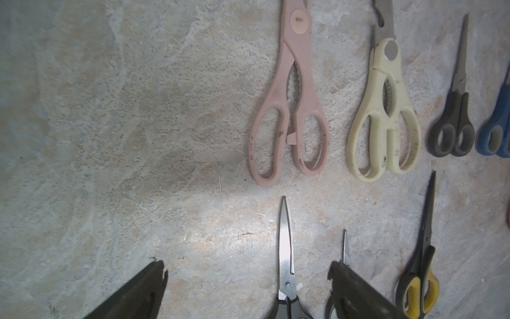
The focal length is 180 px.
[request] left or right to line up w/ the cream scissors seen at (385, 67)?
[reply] right
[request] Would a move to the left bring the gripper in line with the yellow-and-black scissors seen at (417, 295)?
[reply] no
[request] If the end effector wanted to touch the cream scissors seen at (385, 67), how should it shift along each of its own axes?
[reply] right: 121 millimetres, then up: 91 millimetres, then forward: 116 millimetres
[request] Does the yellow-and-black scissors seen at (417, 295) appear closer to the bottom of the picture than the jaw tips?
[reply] yes
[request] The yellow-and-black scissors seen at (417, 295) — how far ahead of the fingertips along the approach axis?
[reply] about 64 millimetres
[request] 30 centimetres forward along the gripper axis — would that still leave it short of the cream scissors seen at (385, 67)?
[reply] no
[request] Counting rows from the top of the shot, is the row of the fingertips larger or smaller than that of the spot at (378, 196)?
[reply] larger
